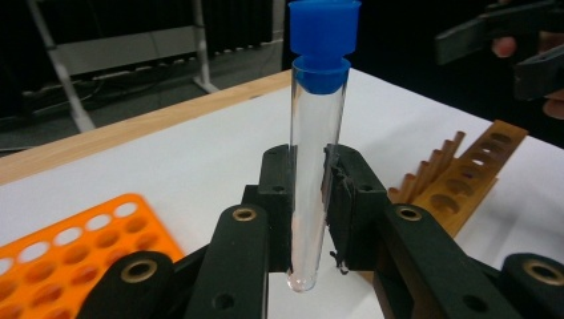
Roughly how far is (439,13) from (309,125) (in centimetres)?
107.6

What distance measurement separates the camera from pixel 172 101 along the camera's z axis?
180.7cm

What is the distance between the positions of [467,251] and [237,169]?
10.88 inches

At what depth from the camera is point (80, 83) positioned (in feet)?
6.217

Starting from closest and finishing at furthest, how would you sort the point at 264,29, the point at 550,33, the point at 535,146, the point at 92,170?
the point at 550,33
the point at 92,170
the point at 535,146
the point at 264,29

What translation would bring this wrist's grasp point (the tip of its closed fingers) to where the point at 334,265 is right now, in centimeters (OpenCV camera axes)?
(4.1, 9.4, 16.3)

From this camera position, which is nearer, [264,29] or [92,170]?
[92,170]

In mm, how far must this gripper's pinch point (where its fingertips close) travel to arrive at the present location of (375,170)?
304

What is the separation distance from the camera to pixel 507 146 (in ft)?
0.987

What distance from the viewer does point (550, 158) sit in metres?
0.441

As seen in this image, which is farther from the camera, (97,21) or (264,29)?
(264,29)

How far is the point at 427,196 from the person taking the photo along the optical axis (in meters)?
0.236

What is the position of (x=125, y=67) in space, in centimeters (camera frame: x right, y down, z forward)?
(-109.7, -65.2, 201.2)

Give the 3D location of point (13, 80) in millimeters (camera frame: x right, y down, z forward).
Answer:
(-1177, -350, 1259)

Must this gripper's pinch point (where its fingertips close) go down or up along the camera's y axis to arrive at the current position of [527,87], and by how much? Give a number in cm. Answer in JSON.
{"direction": "up", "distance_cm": 5.0}

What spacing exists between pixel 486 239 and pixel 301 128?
0.337m

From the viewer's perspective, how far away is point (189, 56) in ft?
7.505

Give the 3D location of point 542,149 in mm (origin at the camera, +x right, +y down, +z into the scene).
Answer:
(417, -17, 459)

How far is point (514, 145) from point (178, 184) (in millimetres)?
377

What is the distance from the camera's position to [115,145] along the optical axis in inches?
17.01

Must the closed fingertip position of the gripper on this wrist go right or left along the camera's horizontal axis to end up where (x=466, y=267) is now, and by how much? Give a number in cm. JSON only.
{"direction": "right", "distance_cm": 2.4}

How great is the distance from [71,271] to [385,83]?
62.2cm

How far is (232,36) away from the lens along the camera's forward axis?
2.436 m

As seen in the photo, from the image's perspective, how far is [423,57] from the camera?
998mm

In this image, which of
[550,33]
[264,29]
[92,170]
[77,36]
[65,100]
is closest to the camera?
[550,33]

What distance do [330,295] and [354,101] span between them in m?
0.389

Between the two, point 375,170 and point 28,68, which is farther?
point 28,68
